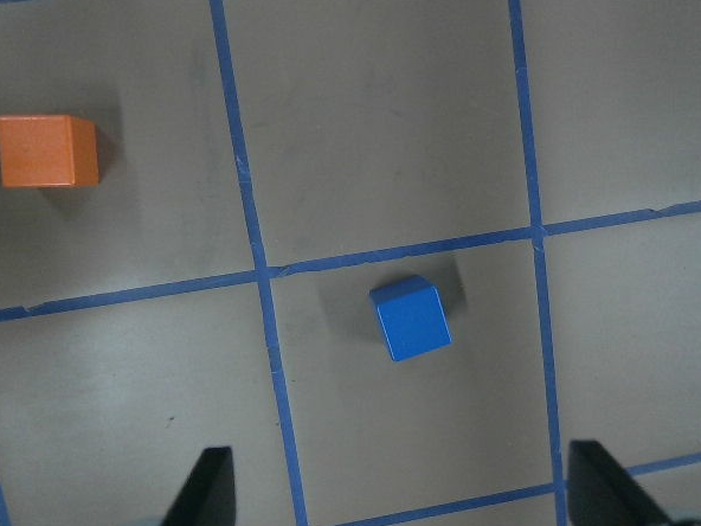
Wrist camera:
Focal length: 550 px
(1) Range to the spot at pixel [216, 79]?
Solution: ~43.0 centimeters
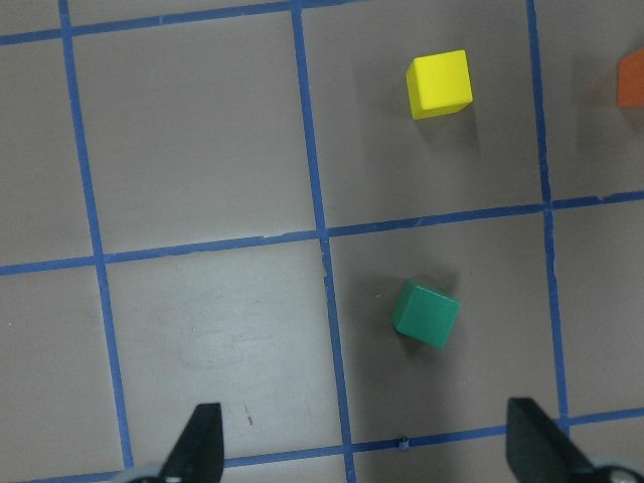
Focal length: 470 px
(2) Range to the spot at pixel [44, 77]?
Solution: ~47.8 centimeters
